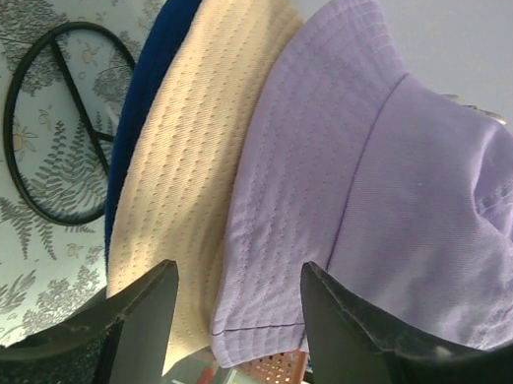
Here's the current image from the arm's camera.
Query: Which side of the fingers is the lavender hat located at (374, 179) on, and how far over in cm?
Result: 6.3 to the right
Query: What's the fingertip-to-target distance if the target is the brim located at (337, 73) in cm? Number only.
Result: 10.2
Query: How much space is there between your fingertips and the tan hat located at (172, 209) in cm? Number only.
Result: 3.5
Query: Would moving the gripper 9 cm in its pointing direction leave it still before the lavender hat located at (374, 179)? (yes/no)
Result: No.
